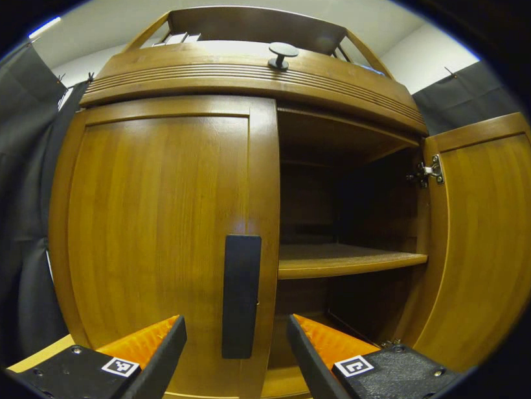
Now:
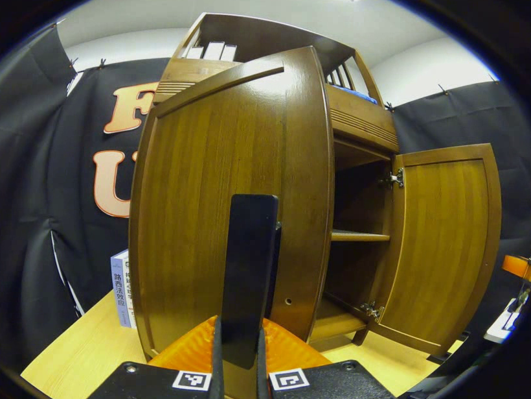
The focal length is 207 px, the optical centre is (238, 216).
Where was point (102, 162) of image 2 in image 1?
hidden
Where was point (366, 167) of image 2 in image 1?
[389, 159]
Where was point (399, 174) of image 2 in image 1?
[434, 165]
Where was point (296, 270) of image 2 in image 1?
moved
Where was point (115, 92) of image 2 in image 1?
hidden
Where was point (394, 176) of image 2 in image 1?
[427, 168]
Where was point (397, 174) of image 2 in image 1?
[432, 165]
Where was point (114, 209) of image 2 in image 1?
hidden
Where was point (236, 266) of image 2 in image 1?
moved
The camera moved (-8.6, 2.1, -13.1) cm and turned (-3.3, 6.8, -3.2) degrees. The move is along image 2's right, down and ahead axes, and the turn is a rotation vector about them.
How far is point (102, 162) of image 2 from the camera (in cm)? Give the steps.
Same point in image 1: hidden, so can't triangulate
Depth ~ 72.6 cm
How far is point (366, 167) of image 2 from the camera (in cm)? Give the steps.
Same point in image 1: (389, 159)
Lens distortion: too large to triangulate
Depth ~ 48.5 cm
